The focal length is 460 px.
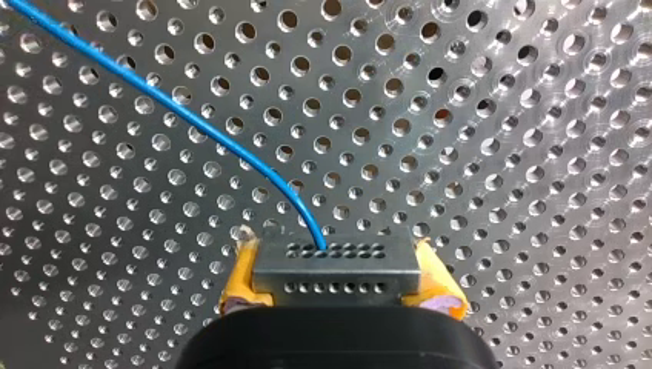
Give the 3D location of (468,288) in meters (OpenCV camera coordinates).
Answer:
(0.082, 0.053, 0.270)

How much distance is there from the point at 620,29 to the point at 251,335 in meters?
0.21

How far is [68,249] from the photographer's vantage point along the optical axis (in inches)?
10.77

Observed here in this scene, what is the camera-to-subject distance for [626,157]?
0.23 metres

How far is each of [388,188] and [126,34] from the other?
14.6 cm

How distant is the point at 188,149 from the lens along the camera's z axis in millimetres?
240

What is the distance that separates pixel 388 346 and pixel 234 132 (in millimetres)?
177

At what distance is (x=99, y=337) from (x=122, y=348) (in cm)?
1.6

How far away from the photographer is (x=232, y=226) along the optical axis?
260 millimetres

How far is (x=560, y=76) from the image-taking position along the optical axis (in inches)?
8.37

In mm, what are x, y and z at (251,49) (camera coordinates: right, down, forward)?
(-35, -68, 214)

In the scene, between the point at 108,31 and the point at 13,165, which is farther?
the point at 13,165

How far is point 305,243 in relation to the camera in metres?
0.12

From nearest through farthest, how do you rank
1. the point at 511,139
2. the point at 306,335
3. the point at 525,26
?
the point at 306,335 < the point at 525,26 < the point at 511,139

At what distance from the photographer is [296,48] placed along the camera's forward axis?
21.3 centimetres

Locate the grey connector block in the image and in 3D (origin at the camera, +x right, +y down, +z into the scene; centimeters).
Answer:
(339, 266), at (0.3, 1.6, 10.9)

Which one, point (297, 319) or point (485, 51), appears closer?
point (297, 319)

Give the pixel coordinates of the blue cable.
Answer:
(192, 122)

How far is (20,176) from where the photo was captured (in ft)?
0.83
